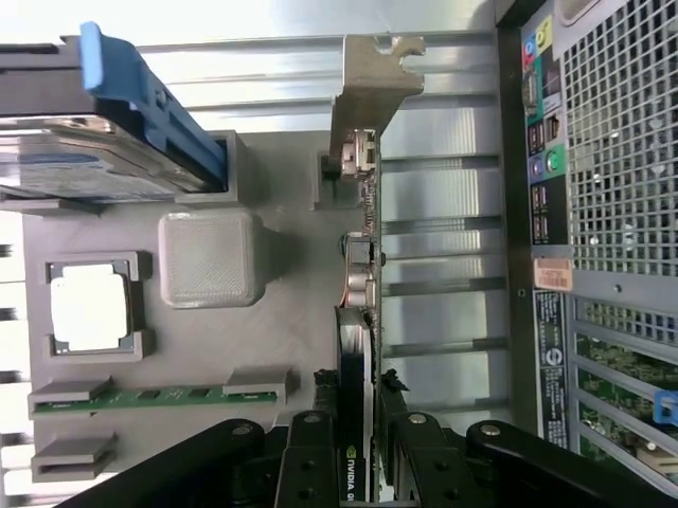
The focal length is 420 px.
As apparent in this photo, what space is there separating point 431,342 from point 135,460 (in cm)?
20.3

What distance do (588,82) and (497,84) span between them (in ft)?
0.229

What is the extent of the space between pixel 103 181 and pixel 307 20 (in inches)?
6.61

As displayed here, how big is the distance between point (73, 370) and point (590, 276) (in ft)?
0.978

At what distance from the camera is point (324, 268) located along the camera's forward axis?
26.6 centimetres

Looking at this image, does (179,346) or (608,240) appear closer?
(608,240)

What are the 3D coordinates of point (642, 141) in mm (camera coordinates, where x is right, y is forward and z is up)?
(121, 164, 47)

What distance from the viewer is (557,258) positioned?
22.9cm

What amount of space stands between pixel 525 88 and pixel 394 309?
0.156 meters

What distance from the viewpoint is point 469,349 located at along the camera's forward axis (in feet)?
0.896

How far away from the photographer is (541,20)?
230 mm

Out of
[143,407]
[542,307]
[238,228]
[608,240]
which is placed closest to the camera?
[238,228]

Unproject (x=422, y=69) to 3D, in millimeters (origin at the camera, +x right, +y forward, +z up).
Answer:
(54, 269, 123)

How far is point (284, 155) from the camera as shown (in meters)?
0.262

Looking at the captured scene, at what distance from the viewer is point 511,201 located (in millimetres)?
255

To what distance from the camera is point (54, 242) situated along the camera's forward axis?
0.255 meters

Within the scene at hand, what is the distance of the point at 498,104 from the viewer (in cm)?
25.7

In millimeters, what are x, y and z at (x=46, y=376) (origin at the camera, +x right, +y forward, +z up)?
(-181, 256, -73)

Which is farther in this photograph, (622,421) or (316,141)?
(316,141)

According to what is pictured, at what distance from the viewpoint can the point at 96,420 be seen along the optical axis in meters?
0.258

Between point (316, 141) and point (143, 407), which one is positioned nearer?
point (143, 407)

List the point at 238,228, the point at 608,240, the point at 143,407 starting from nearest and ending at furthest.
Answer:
the point at 238,228 → the point at 608,240 → the point at 143,407

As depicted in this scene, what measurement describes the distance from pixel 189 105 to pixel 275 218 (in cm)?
9.2
